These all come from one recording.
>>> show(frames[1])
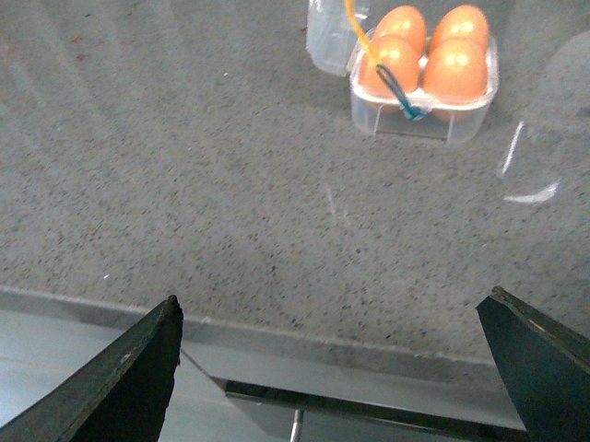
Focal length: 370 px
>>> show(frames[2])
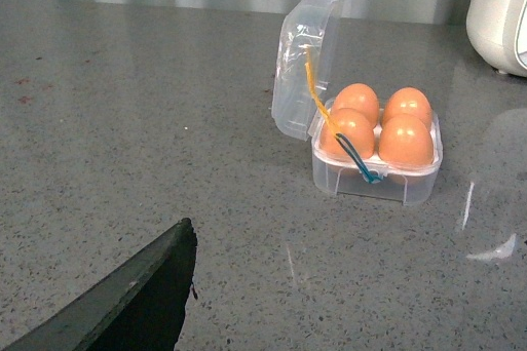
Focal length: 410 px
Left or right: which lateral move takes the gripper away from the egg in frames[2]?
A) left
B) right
A
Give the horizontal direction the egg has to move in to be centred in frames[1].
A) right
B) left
B
